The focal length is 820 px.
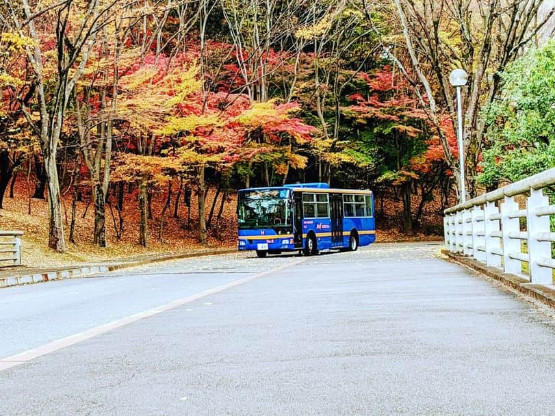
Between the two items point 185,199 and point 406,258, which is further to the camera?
point 185,199

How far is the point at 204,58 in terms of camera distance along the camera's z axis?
37858mm

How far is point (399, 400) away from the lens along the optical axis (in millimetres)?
4415

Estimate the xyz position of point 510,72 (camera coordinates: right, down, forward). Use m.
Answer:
(6.61, -3.86, 23.46)

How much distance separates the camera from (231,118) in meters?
34.2

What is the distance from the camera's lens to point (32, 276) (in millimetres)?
20010

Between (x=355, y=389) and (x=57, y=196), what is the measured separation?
82.9 ft

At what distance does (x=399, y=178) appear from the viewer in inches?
1808

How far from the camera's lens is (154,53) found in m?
35.0

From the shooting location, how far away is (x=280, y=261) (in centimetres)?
2622

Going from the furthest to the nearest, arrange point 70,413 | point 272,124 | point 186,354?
1. point 272,124
2. point 186,354
3. point 70,413

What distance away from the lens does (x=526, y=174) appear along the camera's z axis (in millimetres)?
21708

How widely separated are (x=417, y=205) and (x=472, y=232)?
132 ft

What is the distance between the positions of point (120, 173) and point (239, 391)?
29765 millimetres

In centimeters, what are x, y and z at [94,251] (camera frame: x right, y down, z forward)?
(-738, 175, 3274)

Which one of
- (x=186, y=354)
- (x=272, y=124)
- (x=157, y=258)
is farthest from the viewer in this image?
(x=272, y=124)

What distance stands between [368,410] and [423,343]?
2.15m

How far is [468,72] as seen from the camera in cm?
2627

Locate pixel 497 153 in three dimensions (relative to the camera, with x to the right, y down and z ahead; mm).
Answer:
(6344, -1572, 23828)

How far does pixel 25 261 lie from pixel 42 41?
9065 millimetres

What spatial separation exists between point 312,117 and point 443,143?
18607 mm

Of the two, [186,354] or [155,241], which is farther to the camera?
[155,241]

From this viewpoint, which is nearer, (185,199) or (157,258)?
(157,258)
